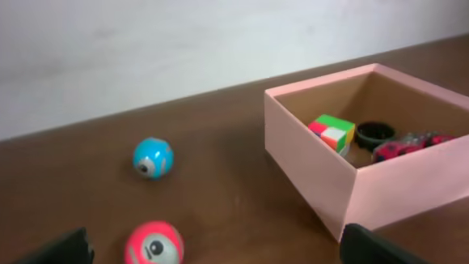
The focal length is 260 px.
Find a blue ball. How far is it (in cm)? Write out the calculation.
Location: (154, 156)
Edges: (133, 158), (173, 158)
Size in the image = 173 − 133 = 40 px
Actual size ≈ 5.7 cm
Distance = focal length × actual size / size in the image = 260 × 5.7 / 40 = 37.0 cm
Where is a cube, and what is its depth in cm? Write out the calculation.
Location: (333, 129)
Edges: (320, 117), (349, 142)
Size in the image = √((349 − 320)² + (142 − 117)²) = 38 px
Actual size ≈ 5.4 cm
Distance = focal length × actual size / size in the image = 260 × 5.4 / 38 = 36.9 cm
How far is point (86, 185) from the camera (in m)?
0.408
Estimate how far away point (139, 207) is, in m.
0.357
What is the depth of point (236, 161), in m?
0.411
